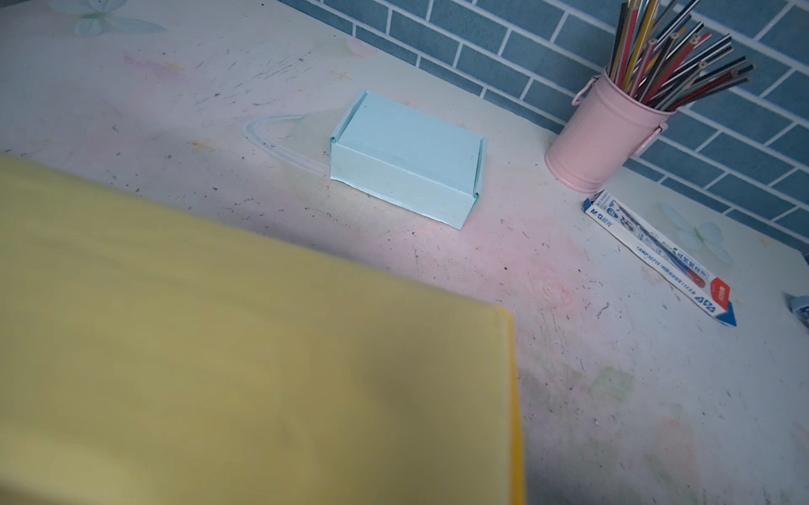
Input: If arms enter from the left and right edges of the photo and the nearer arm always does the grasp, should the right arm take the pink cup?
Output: yes
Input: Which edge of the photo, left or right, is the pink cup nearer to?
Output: right
